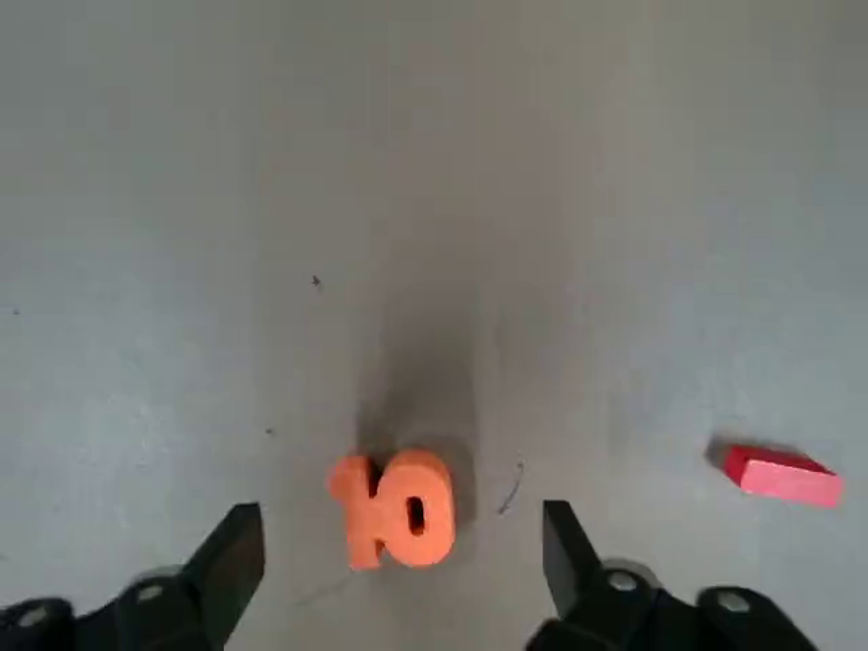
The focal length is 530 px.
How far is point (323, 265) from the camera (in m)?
0.172
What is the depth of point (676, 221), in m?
0.165
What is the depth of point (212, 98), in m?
0.164
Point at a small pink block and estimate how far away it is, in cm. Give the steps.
Location: (784, 475)
Opposite edges: (780, 497), (788, 453)
Span in pixels = sqrt((788 - 780)**2 + (497 - 453)**2) = 45 px
Actual span ~ 1.5 cm
Distance = focal length * actual span / span in pixels = 530 * 1.5 / 45 = 17.7 cm
